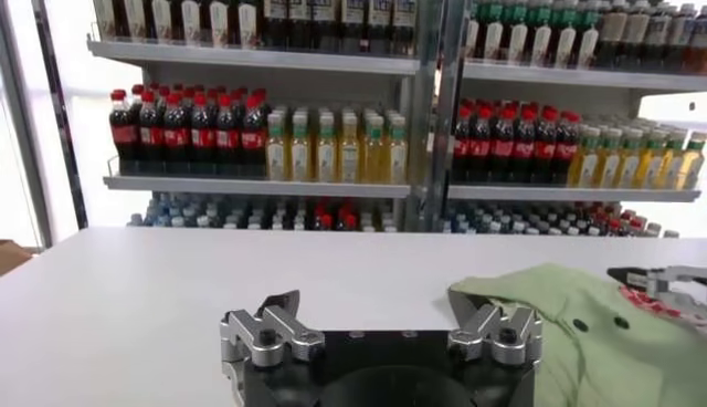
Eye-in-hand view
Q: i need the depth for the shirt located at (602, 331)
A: Its depth is about 361 millimetres.
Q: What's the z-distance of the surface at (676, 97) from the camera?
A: 1465 millimetres, roughly.
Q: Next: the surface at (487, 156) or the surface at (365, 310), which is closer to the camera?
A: The surface at (365, 310) is closer.
